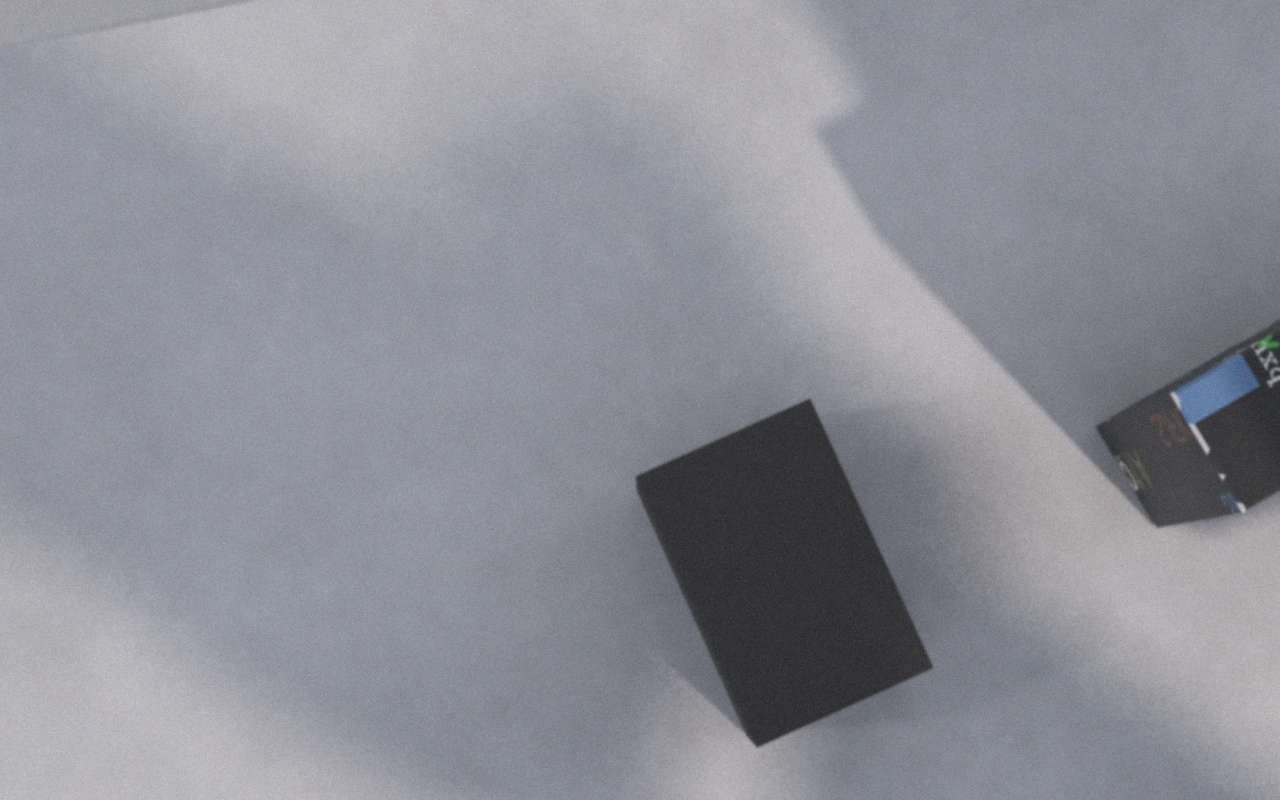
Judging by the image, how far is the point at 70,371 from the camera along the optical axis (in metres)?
0.511

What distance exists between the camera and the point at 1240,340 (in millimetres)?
511

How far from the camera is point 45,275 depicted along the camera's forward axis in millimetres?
513

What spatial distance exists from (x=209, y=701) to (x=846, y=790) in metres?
0.150

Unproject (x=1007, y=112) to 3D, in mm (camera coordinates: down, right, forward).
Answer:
(-69, 88, 517)

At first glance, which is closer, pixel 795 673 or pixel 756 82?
pixel 795 673

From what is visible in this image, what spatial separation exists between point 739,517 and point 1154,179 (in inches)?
5.57

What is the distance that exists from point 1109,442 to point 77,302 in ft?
0.807

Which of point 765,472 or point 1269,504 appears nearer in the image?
point 765,472

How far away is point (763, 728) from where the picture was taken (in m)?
0.451

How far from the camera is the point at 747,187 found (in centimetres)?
51.5

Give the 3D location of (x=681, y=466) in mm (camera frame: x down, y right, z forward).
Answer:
(14, 9, 456)

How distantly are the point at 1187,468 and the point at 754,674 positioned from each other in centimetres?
10.1

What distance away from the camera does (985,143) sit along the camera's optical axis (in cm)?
51.6

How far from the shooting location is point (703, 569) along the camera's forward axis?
1.490ft

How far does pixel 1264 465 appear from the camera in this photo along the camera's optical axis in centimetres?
43.2

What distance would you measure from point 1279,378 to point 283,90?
241 mm

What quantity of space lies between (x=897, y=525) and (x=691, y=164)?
99mm

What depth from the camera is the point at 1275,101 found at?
517 millimetres

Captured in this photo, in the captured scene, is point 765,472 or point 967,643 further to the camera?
point 967,643

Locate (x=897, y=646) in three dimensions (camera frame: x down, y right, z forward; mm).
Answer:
(52, 54, 452)
